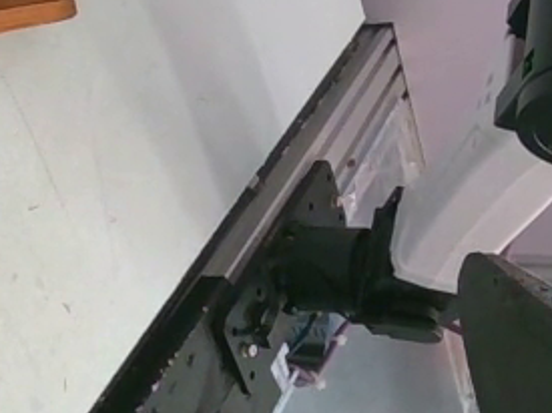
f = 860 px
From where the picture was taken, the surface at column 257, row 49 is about 0.626m away.
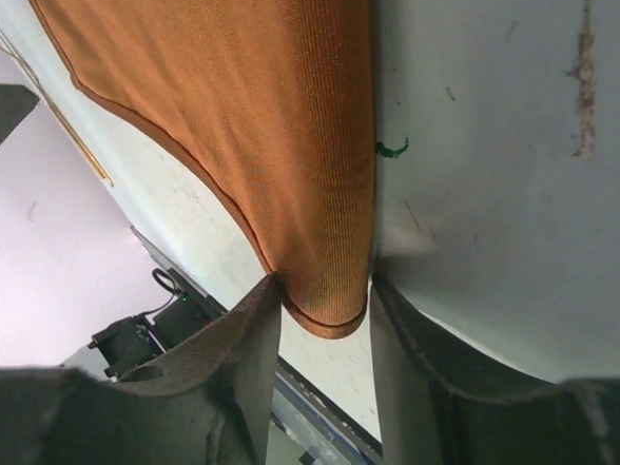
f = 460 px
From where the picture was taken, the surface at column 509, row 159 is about 0.076m away.
